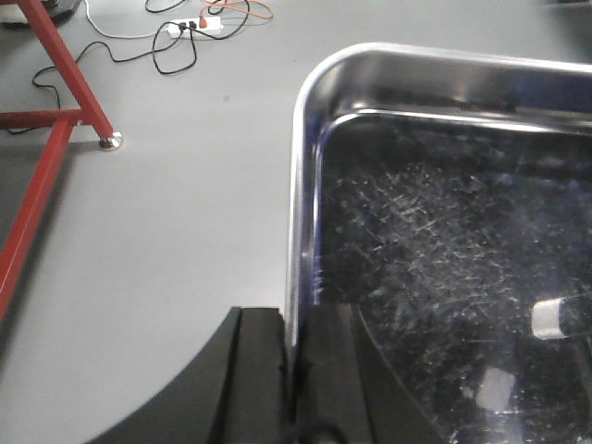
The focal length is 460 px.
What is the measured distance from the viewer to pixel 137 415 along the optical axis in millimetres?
76

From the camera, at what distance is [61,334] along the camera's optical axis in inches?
46.90

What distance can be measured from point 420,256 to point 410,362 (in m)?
0.045

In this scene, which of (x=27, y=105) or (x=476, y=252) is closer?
(x=476, y=252)

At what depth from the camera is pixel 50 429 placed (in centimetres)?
110.2

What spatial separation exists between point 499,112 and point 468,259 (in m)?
0.075

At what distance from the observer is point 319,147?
0.738 ft

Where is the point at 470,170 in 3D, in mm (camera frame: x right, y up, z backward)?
(89, 15, -221)

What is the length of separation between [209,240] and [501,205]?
120.0 cm

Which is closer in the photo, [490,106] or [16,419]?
[490,106]

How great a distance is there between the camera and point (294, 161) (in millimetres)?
194

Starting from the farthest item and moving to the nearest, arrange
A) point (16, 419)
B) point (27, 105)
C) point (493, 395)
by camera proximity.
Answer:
1. point (27, 105)
2. point (16, 419)
3. point (493, 395)

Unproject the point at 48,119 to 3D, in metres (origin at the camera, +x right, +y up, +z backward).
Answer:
(-0.841, 0.291, -1.632)

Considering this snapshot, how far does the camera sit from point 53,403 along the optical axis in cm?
110.0

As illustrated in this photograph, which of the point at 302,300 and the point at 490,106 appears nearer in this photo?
the point at 302,300

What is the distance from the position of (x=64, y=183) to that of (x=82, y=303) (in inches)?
19.89

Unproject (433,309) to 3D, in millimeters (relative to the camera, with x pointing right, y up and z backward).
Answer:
(64, -46, -198)

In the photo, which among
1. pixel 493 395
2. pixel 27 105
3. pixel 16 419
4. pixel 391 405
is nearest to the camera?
pixel 391 405

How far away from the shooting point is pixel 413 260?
205mm

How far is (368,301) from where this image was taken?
0.198 m

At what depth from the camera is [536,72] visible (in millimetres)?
212

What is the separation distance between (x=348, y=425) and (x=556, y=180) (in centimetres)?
19.8

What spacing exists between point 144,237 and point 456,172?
1.253 metres
